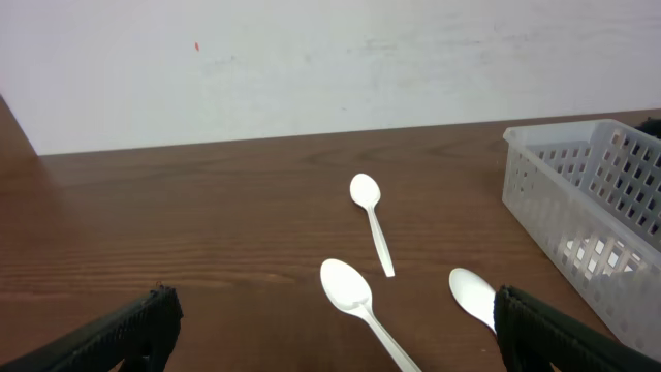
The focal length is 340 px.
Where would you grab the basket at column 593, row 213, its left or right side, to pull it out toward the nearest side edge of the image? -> Right.
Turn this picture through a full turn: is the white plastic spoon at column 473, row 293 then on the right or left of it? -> Right.
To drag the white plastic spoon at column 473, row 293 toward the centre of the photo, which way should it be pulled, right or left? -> Left.
